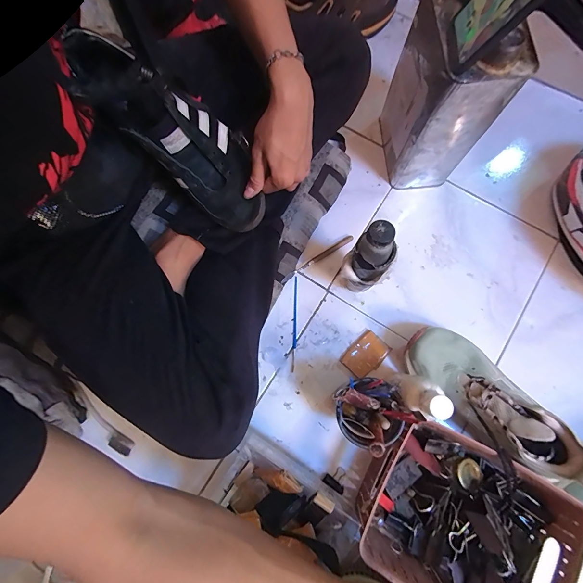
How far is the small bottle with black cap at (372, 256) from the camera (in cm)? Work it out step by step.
Edge pixels: (394, 226), (348, 289)
Physical span across the line of sight ≈ 11.4 cm
Span in pixels = √((394 − 348)² + (289 − 226)²) = 78 px
Focal length ≈ 310 px
Distance from the camera = focal length × physical span / span in pixels = 310 × 11.4 / 78 = 45.3 cm
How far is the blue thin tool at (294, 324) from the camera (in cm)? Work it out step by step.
Edge pixels: (296, 276), (292, 373)
Physical span across the line of sight ≈ 16.6 cm
Span in pixels = √((296 − 292)² + (373 − 276)²) = 97 px
Distance from the camera = focal length × physical span / span in pixels = 310 × 16.6 / 97 = 53.1 cm
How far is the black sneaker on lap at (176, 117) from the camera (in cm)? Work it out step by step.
Edge pixels: (64, 32), (264, 211)
Physical span across the line of sight ≈ 34.4 cm
Span in pixels = √((264 − 64)² + (211 − 32)²) = 268 px
Distance from the camera = focal length × physical span / span in pixels = 310 × 34.4 / 268 = 39.8 cm
